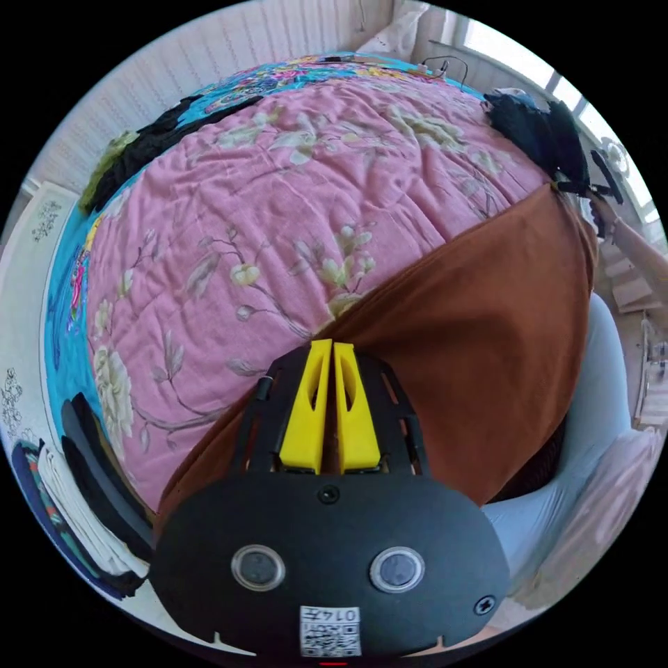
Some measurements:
Give me the depth of the surface at (186, 332). No need to be exact. Spell it out. -> one hundred seventy-three millimetres
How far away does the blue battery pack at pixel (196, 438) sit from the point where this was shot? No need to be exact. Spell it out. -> can't see any blue battery pack
What depth does the camera see the surface at (188, 202) at? No need to be exact. Spell it out. -> one hundred ninety-two millimetres
